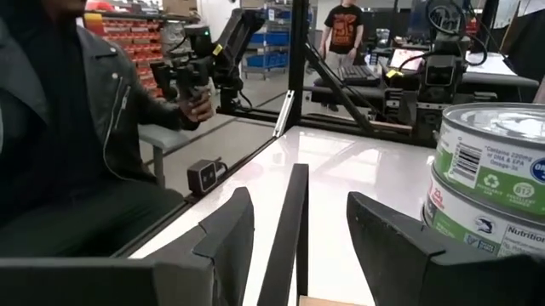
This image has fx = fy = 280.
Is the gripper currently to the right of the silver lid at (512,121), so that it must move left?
no
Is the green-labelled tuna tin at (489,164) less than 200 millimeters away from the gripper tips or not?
yes
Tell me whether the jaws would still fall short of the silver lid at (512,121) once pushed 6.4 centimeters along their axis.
no
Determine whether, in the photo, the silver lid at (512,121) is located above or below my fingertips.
above
